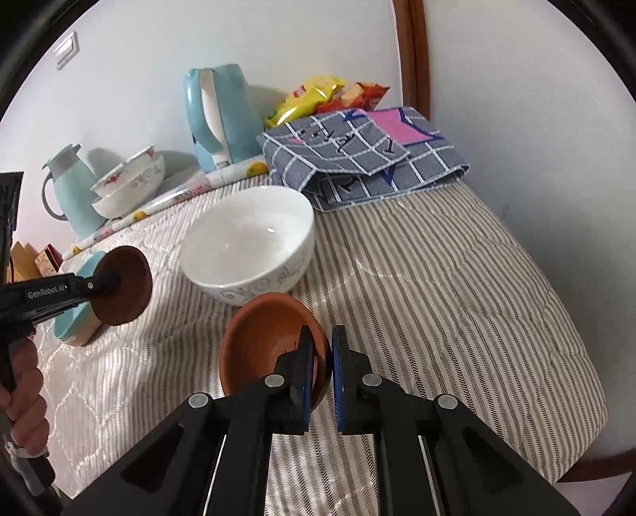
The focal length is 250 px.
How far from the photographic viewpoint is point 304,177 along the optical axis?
0.800 feet

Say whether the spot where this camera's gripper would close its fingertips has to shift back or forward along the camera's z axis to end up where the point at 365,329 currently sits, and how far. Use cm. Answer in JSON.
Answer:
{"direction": "forward", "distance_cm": 5.7}

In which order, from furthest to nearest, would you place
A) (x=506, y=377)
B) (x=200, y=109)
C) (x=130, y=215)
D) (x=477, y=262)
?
(x=130, y=215) → (x=200, y=109) → (x=477, y=262) → (x=506, y=377)

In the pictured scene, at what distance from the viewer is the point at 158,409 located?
153mm

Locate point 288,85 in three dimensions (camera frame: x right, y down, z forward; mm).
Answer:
(-78, -412, 426)

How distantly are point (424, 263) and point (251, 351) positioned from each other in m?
0.174

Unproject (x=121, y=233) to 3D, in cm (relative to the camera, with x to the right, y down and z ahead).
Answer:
(-39.7, -7.2, 35.7)

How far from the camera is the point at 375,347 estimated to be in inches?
6.88

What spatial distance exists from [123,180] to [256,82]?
34.5 cm

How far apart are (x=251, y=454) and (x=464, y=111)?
56.3 centimetres

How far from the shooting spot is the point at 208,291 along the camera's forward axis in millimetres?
165

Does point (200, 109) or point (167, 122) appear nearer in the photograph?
point (200, 109)

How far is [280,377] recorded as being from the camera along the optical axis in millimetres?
75

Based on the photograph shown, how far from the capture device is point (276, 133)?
32.1 cm

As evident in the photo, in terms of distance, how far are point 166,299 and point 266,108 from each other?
0.458 m

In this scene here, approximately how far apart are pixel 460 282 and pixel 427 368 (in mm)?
89

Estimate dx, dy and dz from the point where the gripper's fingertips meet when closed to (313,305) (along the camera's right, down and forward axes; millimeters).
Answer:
(-9, -7, 77)

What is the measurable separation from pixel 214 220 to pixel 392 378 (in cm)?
21.3

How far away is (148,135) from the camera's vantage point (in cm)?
40.7

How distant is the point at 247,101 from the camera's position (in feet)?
1.127

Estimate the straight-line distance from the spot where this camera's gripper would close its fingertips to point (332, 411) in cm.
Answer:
6.4

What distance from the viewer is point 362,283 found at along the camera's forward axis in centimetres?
21.5

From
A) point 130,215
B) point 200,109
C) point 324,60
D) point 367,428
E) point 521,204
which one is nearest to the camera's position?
point 367,428

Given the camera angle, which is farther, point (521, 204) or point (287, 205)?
point (521, 204)

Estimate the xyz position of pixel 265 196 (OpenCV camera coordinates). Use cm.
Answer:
(-5.7, -7.3, 23.1)

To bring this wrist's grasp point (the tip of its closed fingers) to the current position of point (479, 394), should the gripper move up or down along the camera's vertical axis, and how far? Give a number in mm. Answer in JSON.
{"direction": "down", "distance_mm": 55}

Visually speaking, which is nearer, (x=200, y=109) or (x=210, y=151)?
(x=200, y=109)
